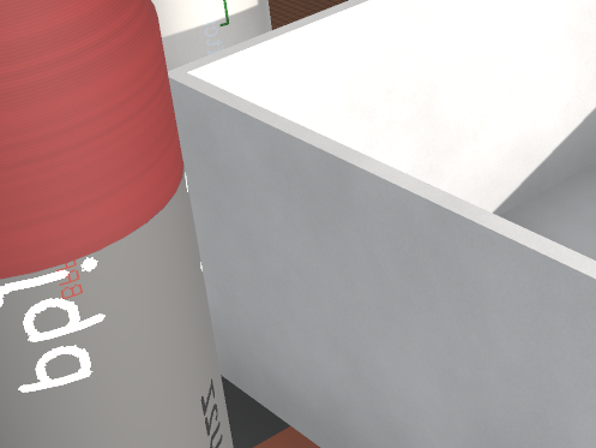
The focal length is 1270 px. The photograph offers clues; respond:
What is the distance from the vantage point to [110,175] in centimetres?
25.7

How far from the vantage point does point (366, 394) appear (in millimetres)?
390

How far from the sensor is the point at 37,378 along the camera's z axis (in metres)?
0.269

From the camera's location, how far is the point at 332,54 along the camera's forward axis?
0.449m

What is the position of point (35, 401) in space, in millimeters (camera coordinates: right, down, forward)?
(-55, 38, 271)

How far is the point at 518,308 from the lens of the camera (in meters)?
0.312

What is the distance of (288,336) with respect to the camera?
0.416 metres

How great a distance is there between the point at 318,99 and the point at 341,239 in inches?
3.91

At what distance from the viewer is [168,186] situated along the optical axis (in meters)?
0.275

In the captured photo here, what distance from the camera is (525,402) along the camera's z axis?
32.6cm

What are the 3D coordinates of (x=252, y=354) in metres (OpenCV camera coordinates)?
(-0.016, 0.045, 0.443)

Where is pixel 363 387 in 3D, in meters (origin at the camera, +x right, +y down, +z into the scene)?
(0.020, 0.050, 0.390)

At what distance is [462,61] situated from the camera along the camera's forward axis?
0.493m
